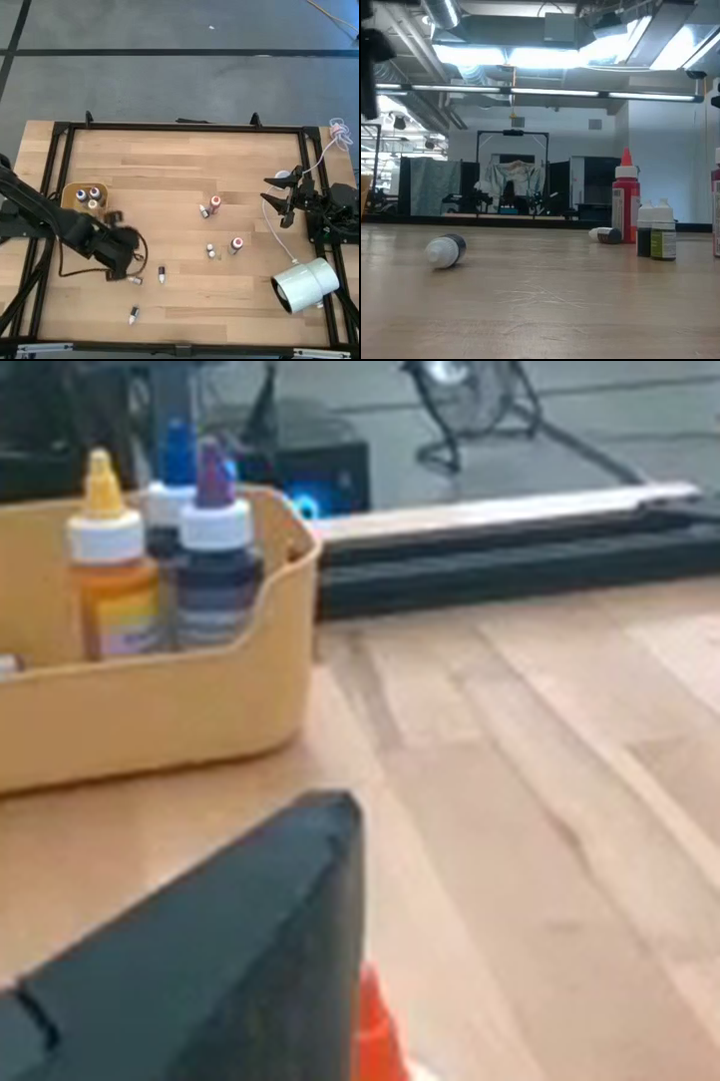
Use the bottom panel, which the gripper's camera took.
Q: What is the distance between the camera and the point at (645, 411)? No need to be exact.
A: It's 431 centimeters away.
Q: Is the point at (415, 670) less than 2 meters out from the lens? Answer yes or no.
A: yes
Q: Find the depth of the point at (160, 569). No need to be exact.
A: Approximately 61 centimeters.
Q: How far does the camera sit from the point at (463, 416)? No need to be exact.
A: About 422 centimeters.
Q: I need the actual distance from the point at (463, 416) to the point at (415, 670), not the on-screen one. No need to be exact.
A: I'd say 362 centimeters.
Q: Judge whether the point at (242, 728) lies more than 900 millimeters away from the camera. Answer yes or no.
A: no
